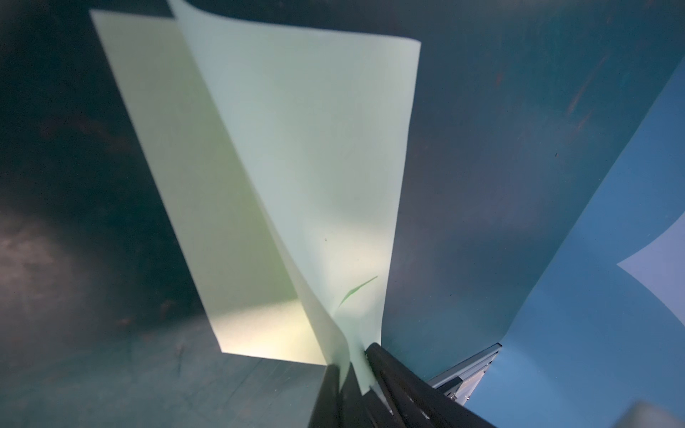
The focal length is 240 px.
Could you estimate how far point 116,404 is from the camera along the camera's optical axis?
9.1 centimetres

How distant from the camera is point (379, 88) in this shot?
91 mm

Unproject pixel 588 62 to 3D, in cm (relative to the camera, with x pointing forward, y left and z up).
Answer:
(18.2, -18.9, 11.6)

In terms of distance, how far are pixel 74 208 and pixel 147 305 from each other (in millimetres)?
36

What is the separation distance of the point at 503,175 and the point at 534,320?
44.8 cm

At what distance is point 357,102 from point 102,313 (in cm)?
10.7

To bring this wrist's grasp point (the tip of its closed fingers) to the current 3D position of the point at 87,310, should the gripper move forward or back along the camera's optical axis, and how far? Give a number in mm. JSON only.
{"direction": "back", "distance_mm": 22}

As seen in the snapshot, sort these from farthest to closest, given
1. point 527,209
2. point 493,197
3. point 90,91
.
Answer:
1. point 527,209
2. point 493,197
3. point 90,91

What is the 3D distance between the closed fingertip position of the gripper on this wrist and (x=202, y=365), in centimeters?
6.0

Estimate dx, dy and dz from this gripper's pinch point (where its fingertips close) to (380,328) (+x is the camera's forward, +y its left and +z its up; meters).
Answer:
(0.089, -0.033, -0.023)

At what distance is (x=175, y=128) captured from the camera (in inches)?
2.51

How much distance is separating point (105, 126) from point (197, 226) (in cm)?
3.2

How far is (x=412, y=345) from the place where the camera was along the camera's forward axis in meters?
0.24

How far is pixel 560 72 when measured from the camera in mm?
165

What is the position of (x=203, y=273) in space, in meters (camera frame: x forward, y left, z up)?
(0.085, 0.048, -0.016)

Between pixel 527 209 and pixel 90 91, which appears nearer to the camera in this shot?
pixel 90 91

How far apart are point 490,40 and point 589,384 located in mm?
595

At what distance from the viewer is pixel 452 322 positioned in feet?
0.92

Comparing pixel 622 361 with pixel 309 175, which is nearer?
pixel 309 175

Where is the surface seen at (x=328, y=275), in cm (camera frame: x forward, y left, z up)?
(12.2, 0.5, -2.4)

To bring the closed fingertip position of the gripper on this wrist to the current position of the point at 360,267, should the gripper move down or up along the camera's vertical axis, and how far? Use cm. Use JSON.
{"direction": "up", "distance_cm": 2.9}

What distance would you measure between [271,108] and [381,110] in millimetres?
44

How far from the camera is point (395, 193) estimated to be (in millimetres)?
123

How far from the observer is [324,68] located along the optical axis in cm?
7.7

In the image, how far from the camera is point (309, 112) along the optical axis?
80 millimetres

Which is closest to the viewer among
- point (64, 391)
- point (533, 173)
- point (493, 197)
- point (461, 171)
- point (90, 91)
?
point (90, 91)

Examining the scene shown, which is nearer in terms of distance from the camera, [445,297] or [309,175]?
[309,175]
